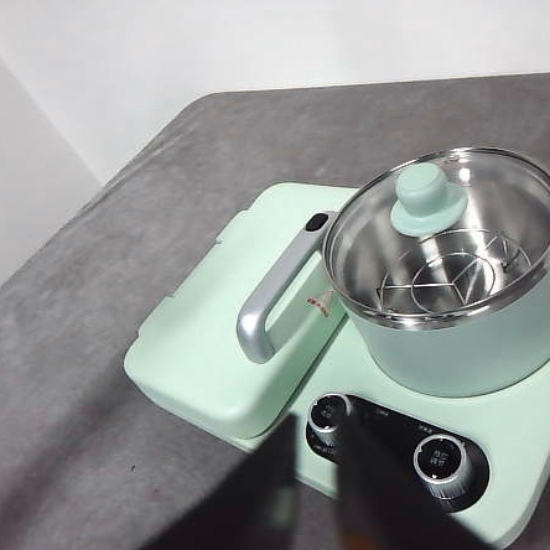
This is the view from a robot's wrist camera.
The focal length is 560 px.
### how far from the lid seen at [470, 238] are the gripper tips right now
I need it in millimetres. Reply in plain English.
Around 319 mm to the lid seen at [470, 238].

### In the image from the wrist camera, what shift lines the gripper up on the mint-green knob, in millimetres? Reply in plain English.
Shift 71 mm right and 2 mm up.

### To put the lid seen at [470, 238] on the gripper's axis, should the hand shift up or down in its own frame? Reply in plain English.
Move down.

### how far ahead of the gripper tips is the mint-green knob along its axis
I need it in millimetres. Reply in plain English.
231 mm from the fingertips.

